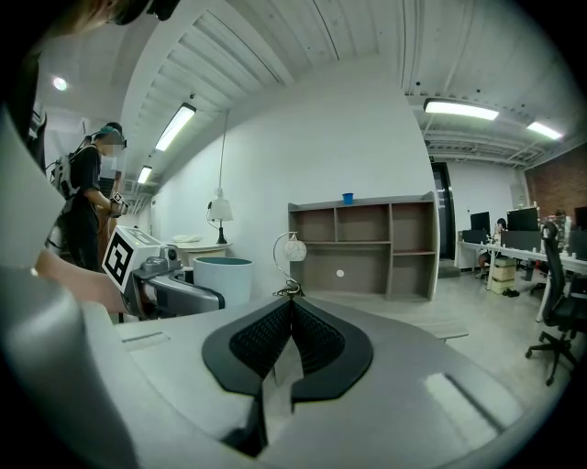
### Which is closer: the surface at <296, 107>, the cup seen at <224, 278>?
I'd say the cup seen at <224, 278>.

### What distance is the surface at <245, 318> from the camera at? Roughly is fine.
It's roughly 67 mm from the lens.

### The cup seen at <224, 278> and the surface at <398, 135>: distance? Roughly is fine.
Straight line: 1202 mm.

